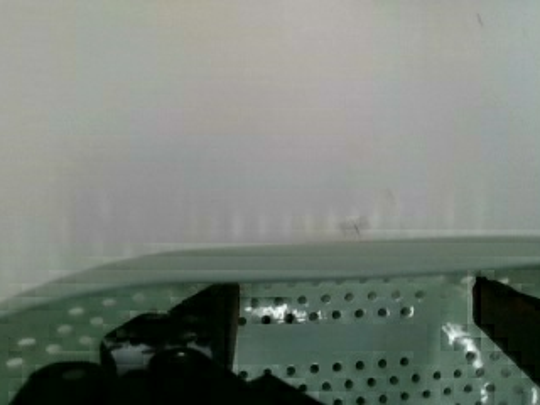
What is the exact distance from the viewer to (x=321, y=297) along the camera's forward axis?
0.642 ft

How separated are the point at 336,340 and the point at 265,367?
2.8 cm

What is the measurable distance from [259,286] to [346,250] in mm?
36

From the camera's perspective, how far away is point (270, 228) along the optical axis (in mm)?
196

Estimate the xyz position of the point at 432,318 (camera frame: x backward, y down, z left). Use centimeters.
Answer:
(-19.5, 4.3, -6.0)

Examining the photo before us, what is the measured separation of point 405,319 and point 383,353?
0.58 inches

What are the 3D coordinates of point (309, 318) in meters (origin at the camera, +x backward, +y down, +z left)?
(-0.195, 0.043, -0.015)

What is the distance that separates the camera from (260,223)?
0.643ft

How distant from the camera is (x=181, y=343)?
0.112m

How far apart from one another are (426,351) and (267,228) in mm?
74

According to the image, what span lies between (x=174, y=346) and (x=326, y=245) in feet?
0.319

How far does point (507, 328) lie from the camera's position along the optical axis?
0.157 meters

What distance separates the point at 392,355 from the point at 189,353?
0.371 ft

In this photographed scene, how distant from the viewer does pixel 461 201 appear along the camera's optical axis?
0.199 meters

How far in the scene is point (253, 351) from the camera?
0.192 metres

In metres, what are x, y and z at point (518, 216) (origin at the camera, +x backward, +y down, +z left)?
(-0.200, 0.005, -0.094)

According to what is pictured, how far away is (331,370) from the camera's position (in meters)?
0.194

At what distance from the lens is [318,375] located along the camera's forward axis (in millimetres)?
194
